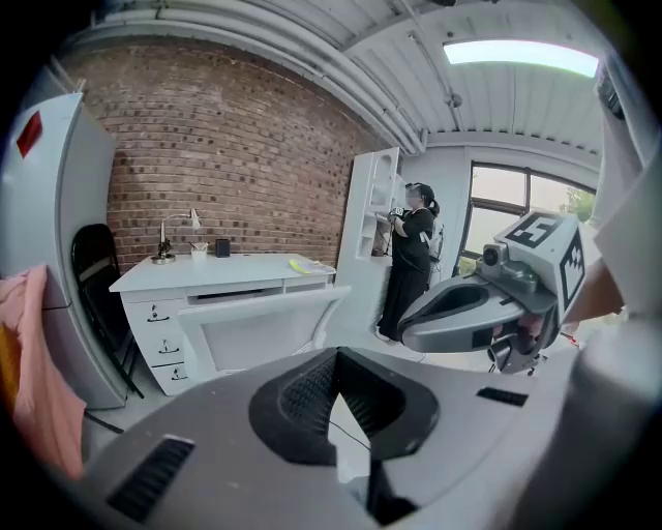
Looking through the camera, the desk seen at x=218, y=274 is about 68 cm away.
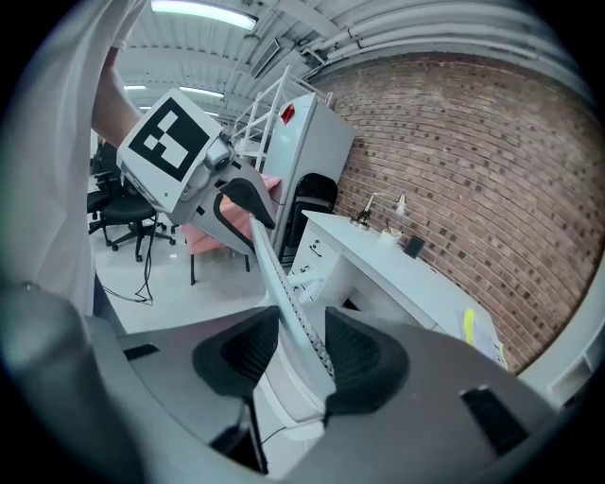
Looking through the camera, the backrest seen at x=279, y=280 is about 12 cm away.
